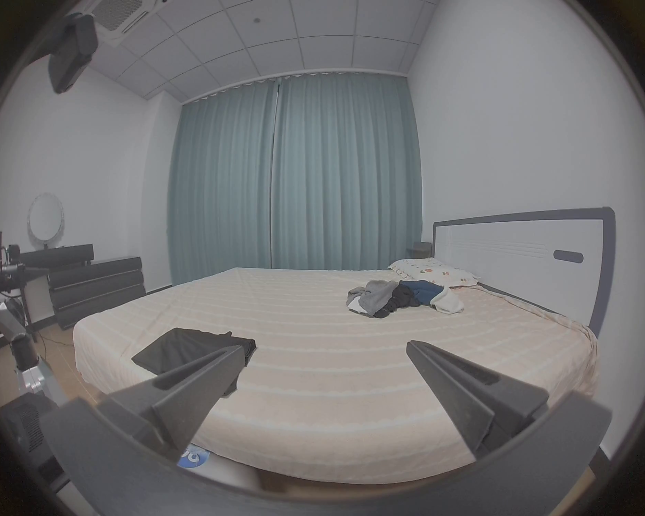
> Of the point at column 317, row 139 and the point at column 158, row 298, is the latter farther from the camera?
1. No
2. Yes
1
> Could you estimate how far the point at column 317, row 215 is from the camera?
1. 1.9 m
2. 7.9 m
3. 3.9 m
4. 0.9 m
1
> Which sits further from the lens, the point at column 171, row 237 or the point at column 416, row 134?
1. the point at column 171, row 237
2. the point at column 416, row 134
1
> Tell me which of the point at column 359, row 278 and the point at column 362, row 187 sits nearer to the lens.
1. the point at column 359, row 278
2. the point at column 362, row 187
1
